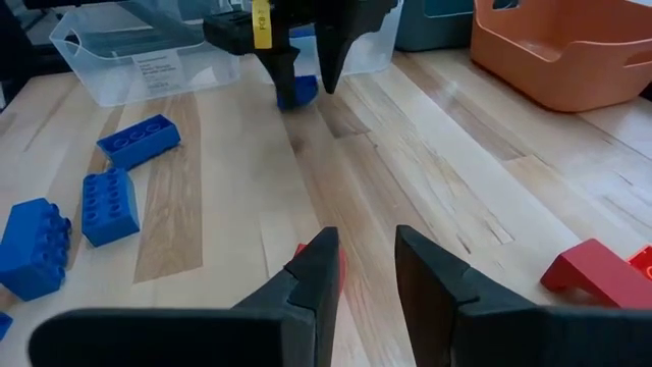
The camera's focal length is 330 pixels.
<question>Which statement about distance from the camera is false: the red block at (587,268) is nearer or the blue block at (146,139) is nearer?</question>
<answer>the blue block is nearer</answer>
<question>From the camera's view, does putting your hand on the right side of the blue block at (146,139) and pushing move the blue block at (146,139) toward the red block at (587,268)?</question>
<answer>no</answer>
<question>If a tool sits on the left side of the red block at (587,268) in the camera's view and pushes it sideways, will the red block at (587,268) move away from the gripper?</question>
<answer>yes</answer>
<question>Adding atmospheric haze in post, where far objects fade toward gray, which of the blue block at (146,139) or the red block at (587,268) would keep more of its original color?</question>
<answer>the red block</answer>
